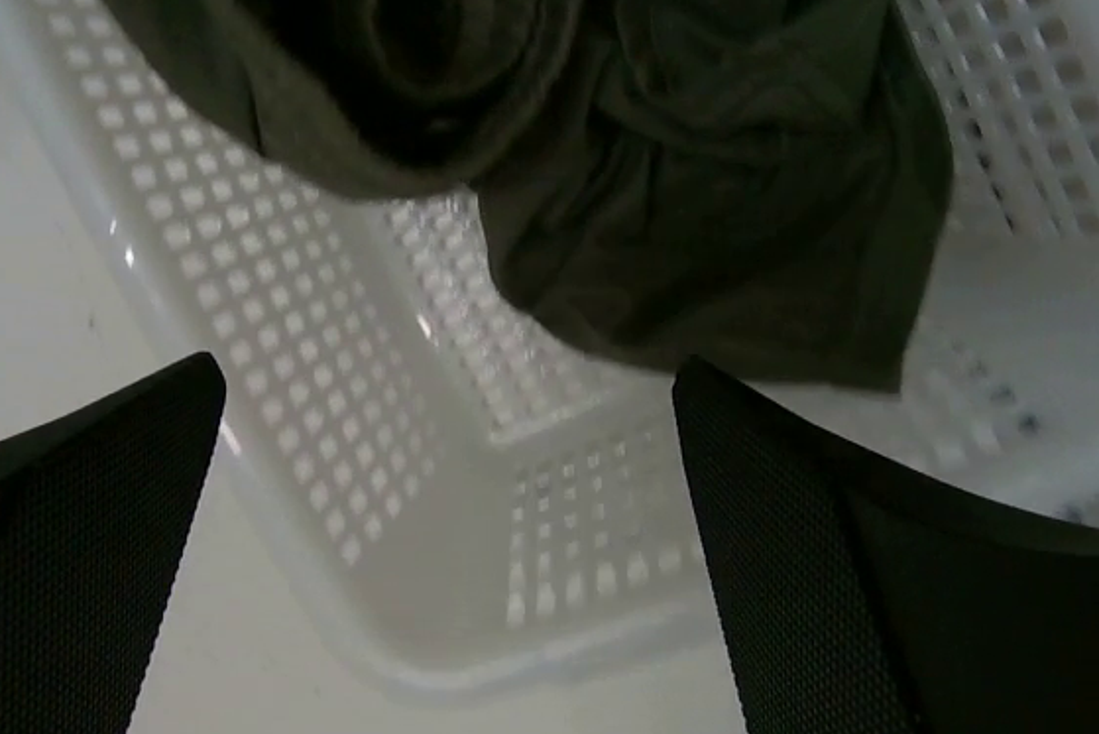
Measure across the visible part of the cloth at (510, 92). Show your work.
Real size ≈ 24.0 cm
Edges: (177, 92), (928, 92)
Size in the image = 928 − 177 = 751 px
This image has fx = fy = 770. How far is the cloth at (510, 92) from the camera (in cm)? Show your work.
Distance from the camera = focal length × real size ÷ size in the image = 770 × 24.0 ÷ 751 = 24.6 cm
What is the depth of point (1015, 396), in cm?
20.9
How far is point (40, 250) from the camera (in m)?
0.353
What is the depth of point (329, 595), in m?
0.236
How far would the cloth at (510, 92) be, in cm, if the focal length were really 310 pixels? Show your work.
Distance from the camera = focal length × real size ÷ size in the image = 310 × 24.0 ÷ 751 = 9.9 cm
